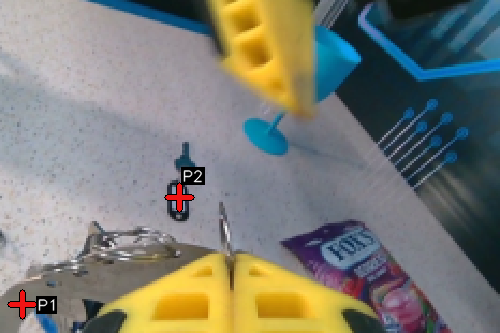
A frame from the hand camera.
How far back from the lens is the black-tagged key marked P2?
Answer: I'd estimate 35.7 cm.
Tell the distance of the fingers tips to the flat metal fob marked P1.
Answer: Around 9.9 cm, I'd say.
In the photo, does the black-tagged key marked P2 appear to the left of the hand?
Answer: Yes
